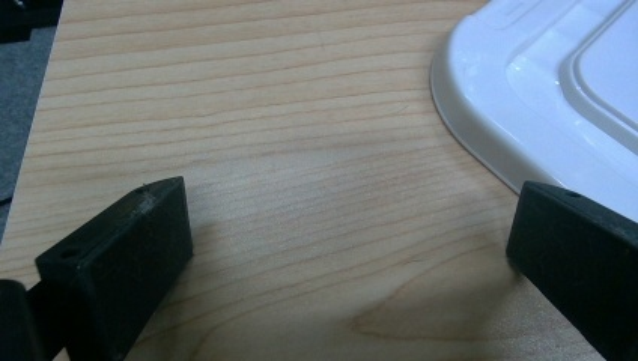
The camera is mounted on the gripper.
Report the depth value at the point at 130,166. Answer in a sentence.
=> It's 11.0 cm away.
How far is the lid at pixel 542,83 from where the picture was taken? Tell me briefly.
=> Depth: 11.5 cm.
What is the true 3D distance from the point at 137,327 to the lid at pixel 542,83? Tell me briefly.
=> About 14.2 cm.
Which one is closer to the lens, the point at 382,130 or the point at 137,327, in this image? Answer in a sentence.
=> The point at 137,327 is closest.
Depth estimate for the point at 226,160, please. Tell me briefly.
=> Depth: 11.1 cm.
